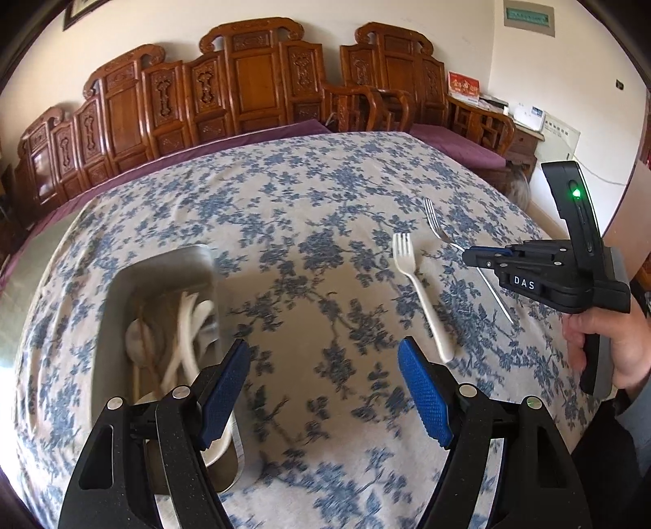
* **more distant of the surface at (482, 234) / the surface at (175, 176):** the surface at (175, 176)
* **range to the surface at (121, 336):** 0.180 m
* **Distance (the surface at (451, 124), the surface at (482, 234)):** 1.396 m
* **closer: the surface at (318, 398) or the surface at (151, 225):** the surface at (318, 398)
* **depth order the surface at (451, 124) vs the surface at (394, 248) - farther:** the surface at (451, 124)
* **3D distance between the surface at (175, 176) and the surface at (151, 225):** 0.198 m
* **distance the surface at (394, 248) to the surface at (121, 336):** 0.315 m
